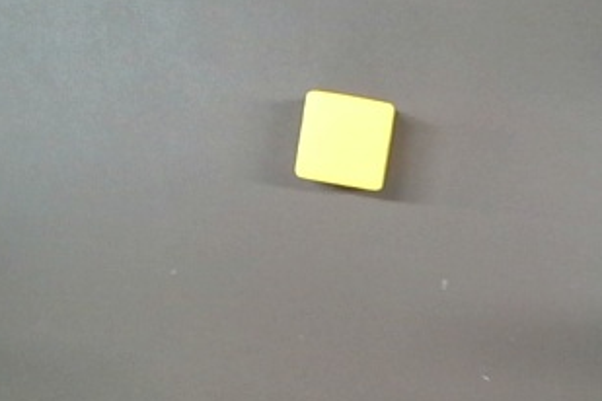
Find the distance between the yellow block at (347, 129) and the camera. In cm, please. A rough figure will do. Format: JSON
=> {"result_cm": 42}
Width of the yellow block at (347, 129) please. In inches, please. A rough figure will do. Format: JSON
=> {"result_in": 2}
